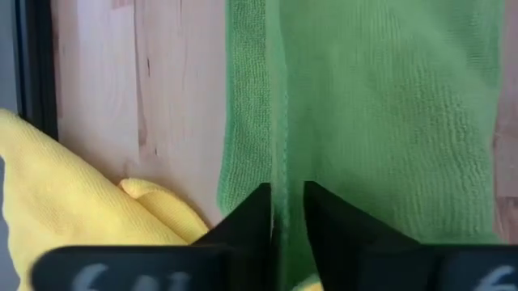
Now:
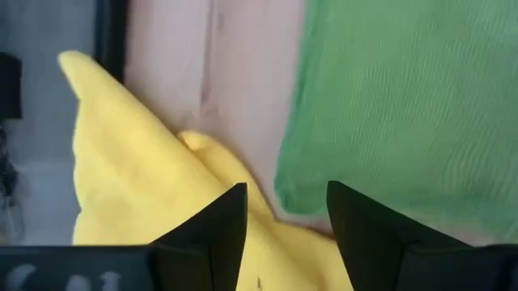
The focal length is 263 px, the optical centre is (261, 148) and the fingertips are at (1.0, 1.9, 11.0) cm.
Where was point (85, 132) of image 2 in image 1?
[15, 195]
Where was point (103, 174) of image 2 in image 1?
[39, 237]
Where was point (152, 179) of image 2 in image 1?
[96, 234]
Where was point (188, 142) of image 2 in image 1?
[128, 191]
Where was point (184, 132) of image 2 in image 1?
[124, 182]
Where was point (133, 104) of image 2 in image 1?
[66, 159]
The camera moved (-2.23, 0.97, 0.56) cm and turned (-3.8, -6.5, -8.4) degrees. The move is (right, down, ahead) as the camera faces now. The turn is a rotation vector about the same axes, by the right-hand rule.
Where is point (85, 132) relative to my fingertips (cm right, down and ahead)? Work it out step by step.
Same point in image 1: (15, 195)
Lens distortion: small
Without the rotation = (15, 195) rotated by (3.8, 6.5, 8.4) degrees = (64, 143)
Parallax in x = 64 − 85 = -21 px
Pixels from centre = 64 − 261 = -197 px
Depth = (focal length × move right − pixels from centre × move ahead) ÷ parallax = (263 × (-2.23) − (-197) × 0.56) ÷ (-21) = (-586.49 − (-110.32)) ÷ (-21) = -476.17 ÷ (-21) = 22.7 cm
Right of the camera ≈ -15.4 cm
Down from the camera ≈ -1.4 cm
From the fingertips = (right, down, depth) − fingertips = (-15.4, -1.4, 22.7) − (1.0, 1.9, 11.0) = (-16.4, -3.3, 11.7) cm
Between the fingers? no
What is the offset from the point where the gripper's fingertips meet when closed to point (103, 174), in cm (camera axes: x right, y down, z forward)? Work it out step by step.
Same point in image 1: (39, 237)
Lens distortion: small
Without the rotation = (39, 237) rotated by (3.8, 6.5, 8.4) degrees = (81, 184)
Parallax in x = 81 − 103 = -22 px
Pixels from centre = 81 − 261 = -180 px
Depth = (focal length × move right − pixels from centre × move ahead) ÷ parallax = (263 × (-2.23) − (-180) × 0.56) ÷ (-22) = (-586.49 − (-100.8)) ÷ (-22) = -485.69 ÷ (-22) = 22.1 cm
Right of the camera ≈ -13.5 cm
Down from the camera ≈ 2.2 cm
From the fingertips = (right, down, depth) − fingertips = (-13.5, 2.2, 22.1) − (1.0, 1.9, 11.0) = (-14.5, 0.3, 11.1) cm
Between the fingers? no
